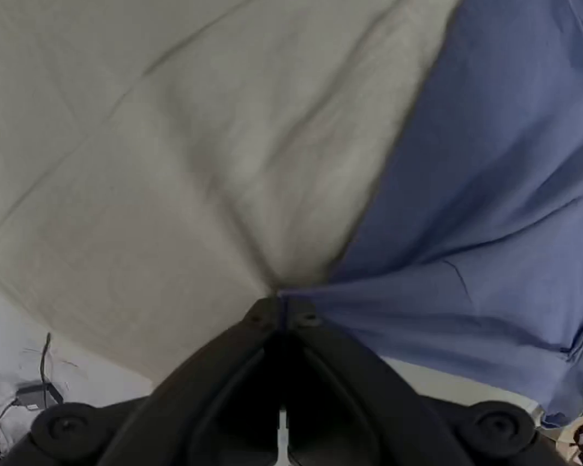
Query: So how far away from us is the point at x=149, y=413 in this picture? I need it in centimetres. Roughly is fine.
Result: I'd estimate 6 centimetres.
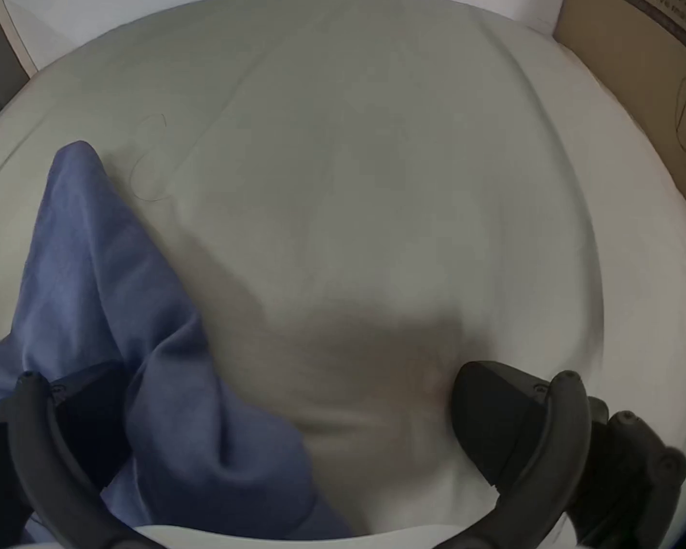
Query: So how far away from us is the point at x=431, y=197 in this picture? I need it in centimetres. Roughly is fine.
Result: I'd estimate 12 centimetres.
